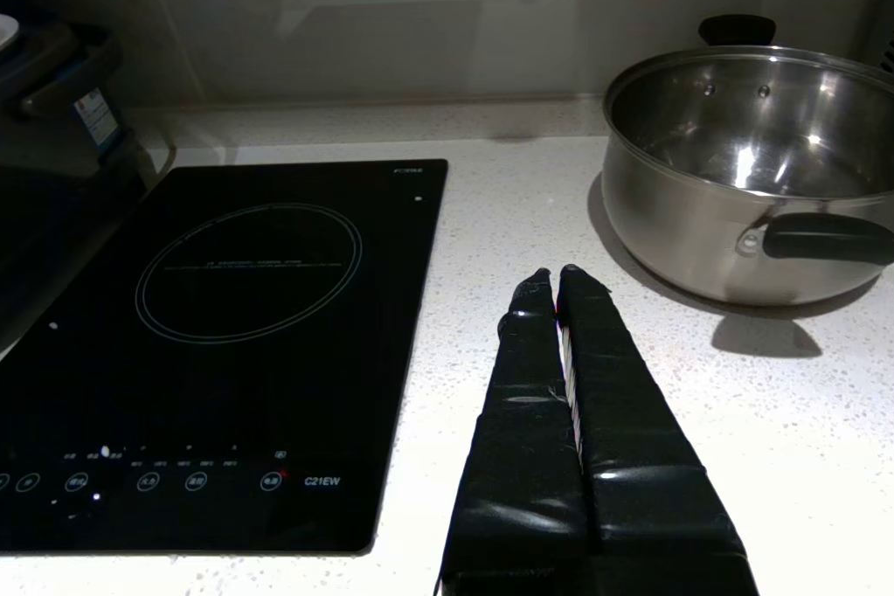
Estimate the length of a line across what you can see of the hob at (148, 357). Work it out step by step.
True size ≈ 28.3 cm
Edge pixels: (6, 357), (410, 357)
Apparent size = 410 − 6 = 404 px
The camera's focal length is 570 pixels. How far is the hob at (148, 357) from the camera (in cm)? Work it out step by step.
Distance from the camera = focal length × true size / apparent size = 570 × 28.3 / 404 = 39.9 cm
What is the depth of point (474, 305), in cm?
39.6
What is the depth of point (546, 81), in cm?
58.4
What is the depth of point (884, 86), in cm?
39.0
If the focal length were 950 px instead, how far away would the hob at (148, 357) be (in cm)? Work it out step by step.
Distance from the camera = focal length × true size / apparent size = 950 × 28.3 / 404 = 66.5 cm
